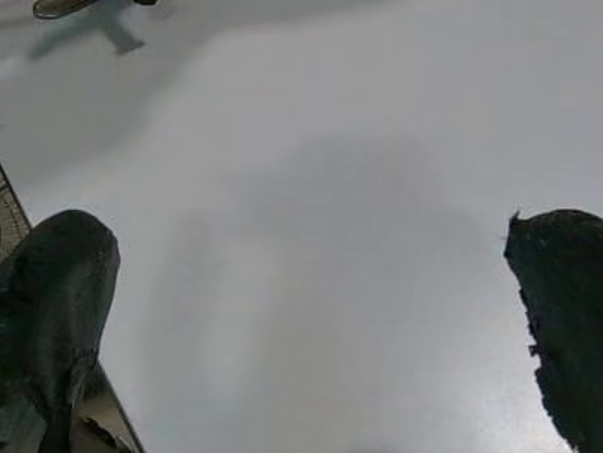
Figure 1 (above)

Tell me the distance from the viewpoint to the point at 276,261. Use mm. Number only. 222
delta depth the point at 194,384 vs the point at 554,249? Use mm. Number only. 108
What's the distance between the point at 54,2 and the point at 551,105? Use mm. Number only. 258
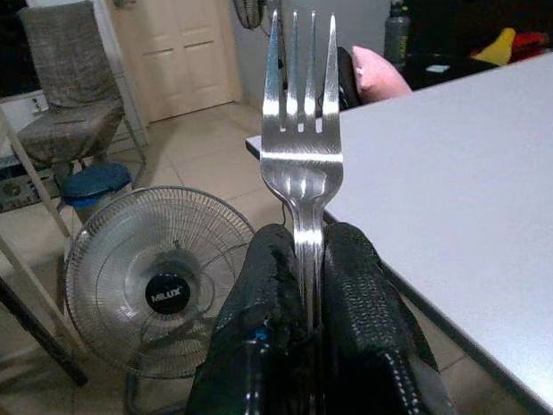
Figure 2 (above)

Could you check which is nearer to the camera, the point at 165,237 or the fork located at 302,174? fork located at 302,174
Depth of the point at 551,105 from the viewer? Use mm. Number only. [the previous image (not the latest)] 252
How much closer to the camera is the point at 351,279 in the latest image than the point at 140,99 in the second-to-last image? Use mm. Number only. 205
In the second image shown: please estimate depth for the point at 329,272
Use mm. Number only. 77
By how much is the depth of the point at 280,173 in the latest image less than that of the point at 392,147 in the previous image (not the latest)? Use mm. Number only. 139
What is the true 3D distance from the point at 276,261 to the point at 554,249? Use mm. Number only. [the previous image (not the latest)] 139
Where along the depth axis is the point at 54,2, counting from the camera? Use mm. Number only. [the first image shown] 320
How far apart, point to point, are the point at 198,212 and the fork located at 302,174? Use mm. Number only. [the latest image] 669
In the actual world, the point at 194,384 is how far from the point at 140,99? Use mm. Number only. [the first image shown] 139
